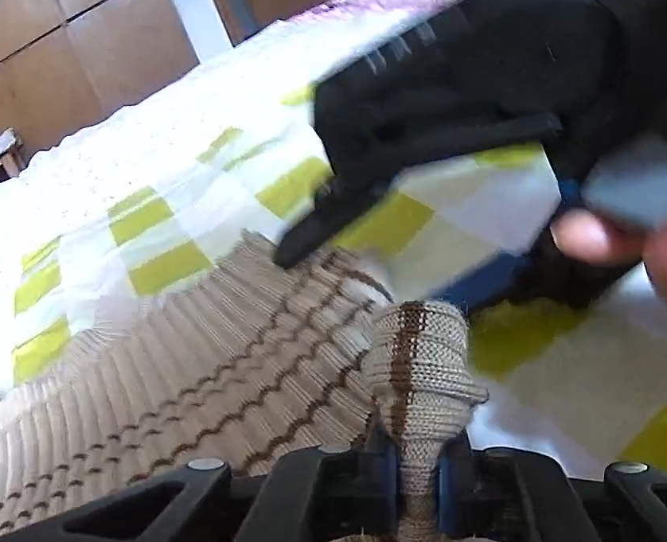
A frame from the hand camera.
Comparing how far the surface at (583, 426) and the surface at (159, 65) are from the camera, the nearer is the surface at (583, 426).
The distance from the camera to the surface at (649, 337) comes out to 8.1 inches.
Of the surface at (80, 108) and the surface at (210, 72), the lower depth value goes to the surface at (210, 72).
